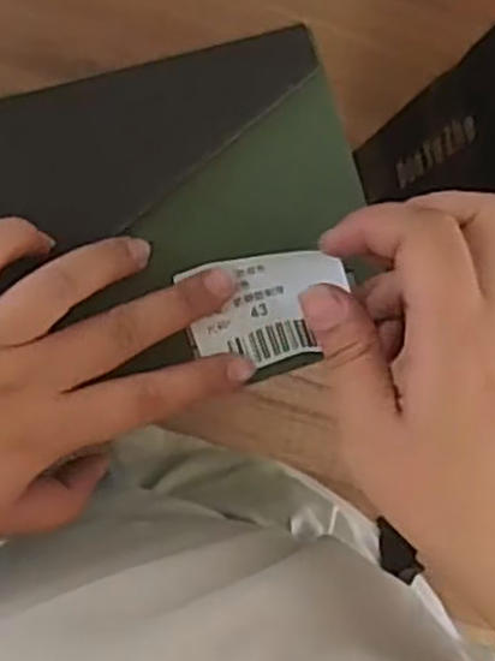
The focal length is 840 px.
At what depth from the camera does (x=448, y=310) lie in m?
0.270

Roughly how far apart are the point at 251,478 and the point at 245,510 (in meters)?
0.038

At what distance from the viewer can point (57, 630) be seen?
0.752 feet

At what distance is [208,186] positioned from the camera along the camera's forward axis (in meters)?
0.329

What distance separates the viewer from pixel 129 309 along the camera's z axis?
29.9cm

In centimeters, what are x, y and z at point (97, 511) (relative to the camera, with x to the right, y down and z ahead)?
(-6.7, 8.1, 37.0)

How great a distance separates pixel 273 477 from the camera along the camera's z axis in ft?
1.537

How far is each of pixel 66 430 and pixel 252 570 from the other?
8.9 cm

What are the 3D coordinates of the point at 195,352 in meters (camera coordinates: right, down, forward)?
(-0.021, 0.009, 0.324)

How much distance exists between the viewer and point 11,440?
0.899ft

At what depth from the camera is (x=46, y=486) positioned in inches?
12.10

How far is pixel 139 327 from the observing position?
300 millimetres

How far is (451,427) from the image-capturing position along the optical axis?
26.8cm

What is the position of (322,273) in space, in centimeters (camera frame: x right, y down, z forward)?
(2.7, -2.1, 31.8)

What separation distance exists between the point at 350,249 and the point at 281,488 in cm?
19.9
